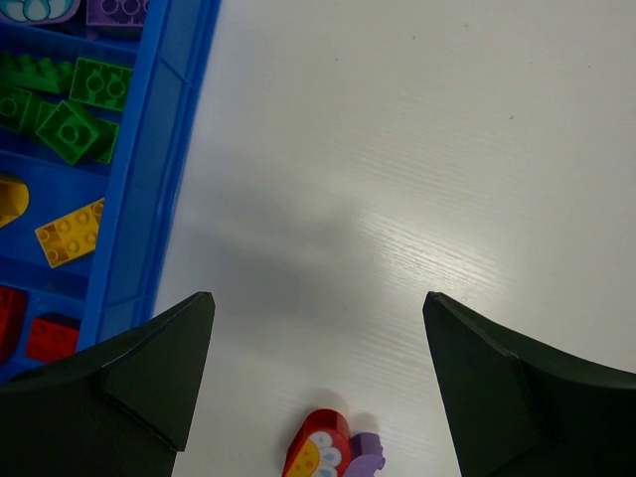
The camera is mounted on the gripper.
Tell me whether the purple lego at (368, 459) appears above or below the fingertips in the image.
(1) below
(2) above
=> 1
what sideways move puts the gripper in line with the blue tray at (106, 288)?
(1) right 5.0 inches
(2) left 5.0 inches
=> 2
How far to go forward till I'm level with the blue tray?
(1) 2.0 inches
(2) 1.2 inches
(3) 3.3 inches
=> 1
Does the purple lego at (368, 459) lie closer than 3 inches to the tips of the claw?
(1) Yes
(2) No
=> 2
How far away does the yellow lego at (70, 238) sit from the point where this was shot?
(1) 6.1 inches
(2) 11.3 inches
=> 2
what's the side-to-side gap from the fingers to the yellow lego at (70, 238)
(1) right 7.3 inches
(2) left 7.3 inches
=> 2
